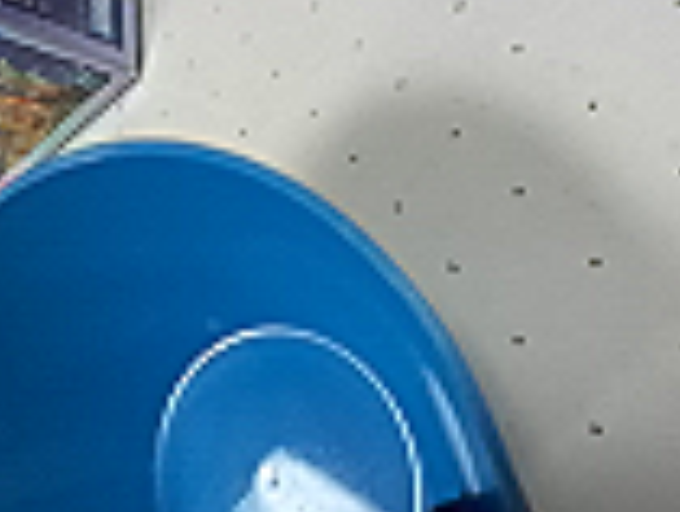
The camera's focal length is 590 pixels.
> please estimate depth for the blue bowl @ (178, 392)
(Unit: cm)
The camera is 17.5 cm from the blue bowl @ (178, 392).
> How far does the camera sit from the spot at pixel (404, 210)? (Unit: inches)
Looks like 6.2 in.
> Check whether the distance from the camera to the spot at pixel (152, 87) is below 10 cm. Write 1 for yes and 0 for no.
0
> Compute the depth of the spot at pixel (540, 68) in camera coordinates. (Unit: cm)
Approximately 13.4 cm.
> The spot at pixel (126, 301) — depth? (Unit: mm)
The spot at pixel (126, 301) sits about 156 mm away.
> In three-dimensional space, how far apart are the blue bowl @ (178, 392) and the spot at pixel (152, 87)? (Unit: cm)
Roughly 14.5 cm in a straight line.
